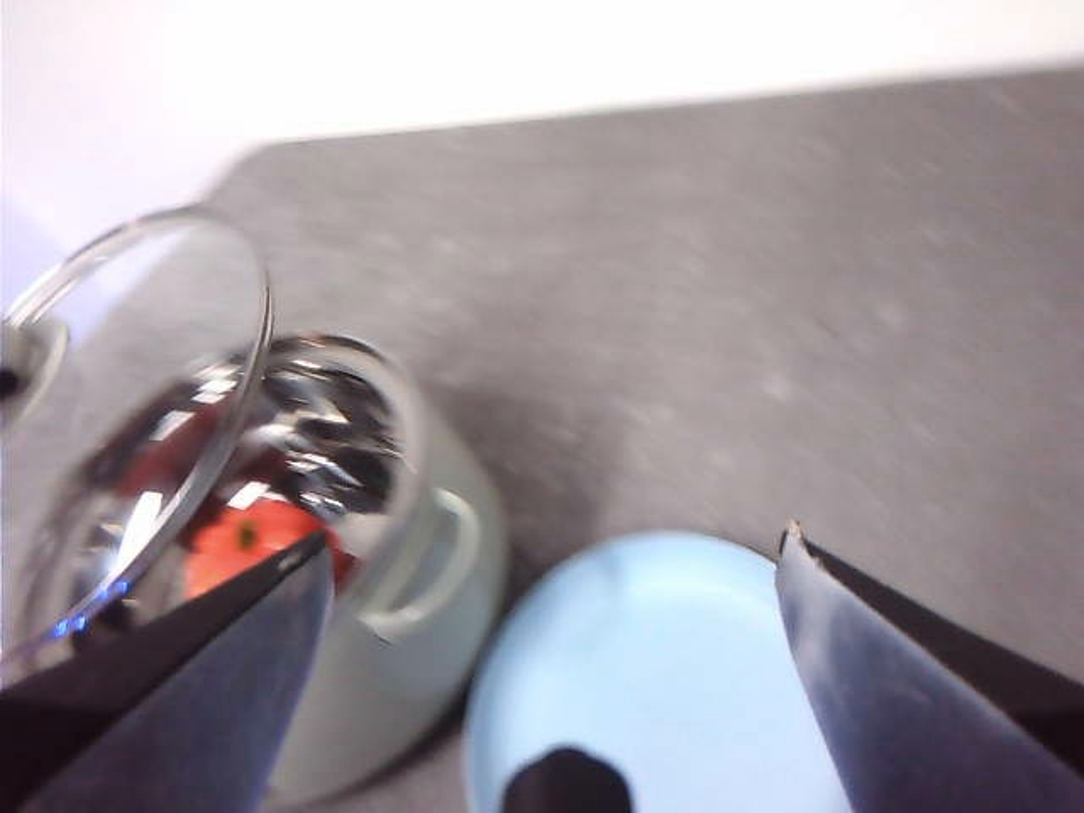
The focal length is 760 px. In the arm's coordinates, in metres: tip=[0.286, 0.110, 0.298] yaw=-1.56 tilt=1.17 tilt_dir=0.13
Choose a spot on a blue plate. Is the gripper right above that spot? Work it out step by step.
Blue plate: at (654, 678)
Going straight down, the gripper lands: below the picture
Offset right in the picture ≈ -0.023 m
Offset up in the picture ≈ 0.106 m
Picture right, in the arm's axes = (cos(yaw), sin(yaw)) = (cos(-1.56), sin(-1.56)) = (0.011, -1.000)
Picture up, in the arm's axes = (-sin(yaw), cos(yaw)) = (1.000, 0.011)
Move = offset right × picture right + offset up × picture up = -0.023 × (0.011, -1.000) + 0.106 × (1.000, 0.011) = (0.106, 0.024) m
Goal = tip + move = (0.286, 0.110) + (0.106, 0.024) = (0.392, 0.134) m
Length of the move = √(0.106² + 0.024²) = 0.109 m
Lined up (within 0.02 m)? 0.109 ≥ 0.02, so no
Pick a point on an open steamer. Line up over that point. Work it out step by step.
Open steamer: at (398, 559)
Going straight down, the gripper lands: below the picture
Offset right in the picture ≈ -0.122 m
Offset up in the picture ≈ 0.124 m
Picture right, in the arm's axes = (cos(yaw), sin(yaw)) = (cos(-1.56), sin(-1.56)) = (0.011, -1.000)
Picture up, in the arm's axes = (-sin(yaw), cos(yaw)) = (1.000, 0.011)
Move = offset right × picture right + offset up × picture up = -0.122 × (0.011, -1.000) + 0.124 × (1.000, 0.011) = (0.123, 0.123) m
Goal = tip + move = (0.286, 0.110) + (0.123, 0.123) = (0.409, 0.233) m
Length of the move = √(0.123² + 0.123²) = 0.174 m
Lined up to begin with (within 0.02 m)? 0.174 ≥ 0.02, so no
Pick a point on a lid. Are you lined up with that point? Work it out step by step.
Lid: at (134, 409)
Going straight down, the gripper lands: below the picture
Offset right in the picture ≈ -0.302 m
Offset up in the picture ≈ 0.248 m
Picture right, in the arm's axes = (cos(yaw), sin(yaw)) = (cos(-1.56), sin(-1.56)) = (0.011, -1.000)
Picture up, in the arm's axes = (-sin(yaw), cos(yaw)) = (1.000, 0.011)
Move = offset right × picture right + offset up × picture up = -0.302 × (0.011, -1.000) + 0.248 × (1.000, 0.011) = (0.245, 0.305) m
Goal = tip + move = (0.286, 0.110) + (0.245, 0.305) = (0.531, 0.415) m
Length of the move = √(0.245² + 0.305²) = 0.391 m
Lined up (within 0.02 m)? 0.391 ≥ 0.02, so no
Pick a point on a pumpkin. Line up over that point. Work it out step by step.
Pumpkin: at (248, 541)
Going straight down, the gripper lands: below the picture
Offset right in the picture ≈ -0.224 m
Offset up in the picture ≈ 0.165 m
Picture right, in the arm's axes = (cos(yaw), sin(yaw)) = (cos(-1.56), sin(-1.56)) = (0.011, -1.000)
Picture up, in the arm's axes = (-sin(yaw), cos(yaw)) = (1.000, 0.011)
Move = offset right × picture right + offset up × picture up = -0.224 × (0.011, -1.000) + 0.165 × (1.000, 0.011) = (0.163, 0.226) m
Goal = tip + move = (0.286, 0.110) + (0.163, 0.226) = (0.449, 0.336) m
Length of the move = √(0.163² + 0.226²) = 0.279 m
Lined up to begin with (within 0.02 m)? 0.279 ≥ 0.02, so no
